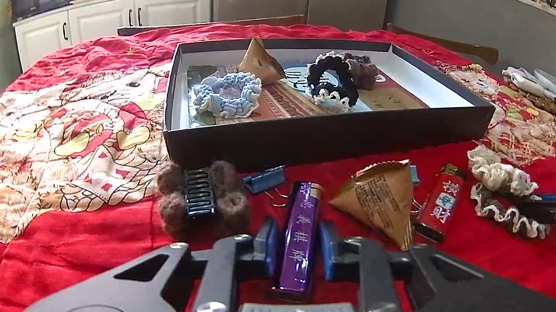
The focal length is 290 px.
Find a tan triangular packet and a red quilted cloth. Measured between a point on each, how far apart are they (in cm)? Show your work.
Tan triangular packet: at (380, 200), depth ≈ 16.6 cm
Red quilted cloth: at (105, 243), depth ≈ 14.1 cm
Gap across the image ≈ 16.5 cm
Depth gap = 16.6 - 14.1 = 2.5 cm
Total distance = sqrt(gap across the image^2 + depth gap^2) = sqrt(16.5^2 + 2.5^2) = 16.7 cm
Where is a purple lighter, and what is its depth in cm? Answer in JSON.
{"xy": [302, 232], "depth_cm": 13.6}
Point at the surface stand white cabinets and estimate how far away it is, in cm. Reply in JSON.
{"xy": [105, 23], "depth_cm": 131.2}
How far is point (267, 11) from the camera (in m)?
1.29
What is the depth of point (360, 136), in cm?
22.2
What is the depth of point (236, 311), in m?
0.06
